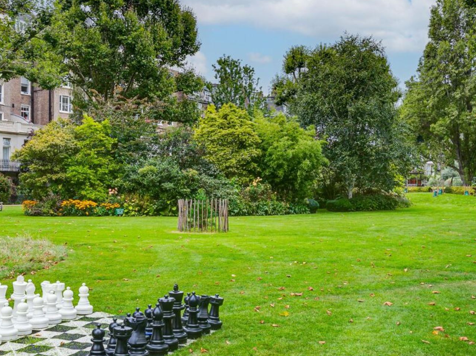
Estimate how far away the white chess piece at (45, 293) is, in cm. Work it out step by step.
Edge pixels: (42, 281), (46, 304)
Physical size ≈ 30.6 cm
Size in pixels = √((46 - 42)² + (304 - 281)²) = 23 px
Focal length ≈ 530 px
Depth = focal length × physical size / size in pixels = 530 × 30.6 / 23 = 705.1 cm
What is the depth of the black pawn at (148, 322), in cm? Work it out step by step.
Edge pixels: (148, 304), (148, 340)
Physical size ≈ 38.7 cm
Size in pixels = 340 - 304 = 36 px
Depth = focal length × physical size / size in pixels = 530 × 38.7 / 36 = 569.8 cm
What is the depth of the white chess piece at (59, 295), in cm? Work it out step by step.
Edge pixels: (63, 282), (58, 308)
Physical size ≈ 34.7 cm
Size in pixels = √((63 - 58)² + (308 - 282)²) = 26 px
Depth = focal length × physical size / size in pixels = 530 × 34.7 / 26 = 707.3 cm
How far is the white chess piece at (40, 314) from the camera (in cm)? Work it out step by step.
Edge pixels: (34, 297), (43, 329)
Physical size ≈ 39.1 cm
Size in pixels = √((43 - 34)² + (329 - 297)²) = 33 px
Depth = focal length × physical size / size in pixels = 530 × 39.1 / 33 = 628.0 cm
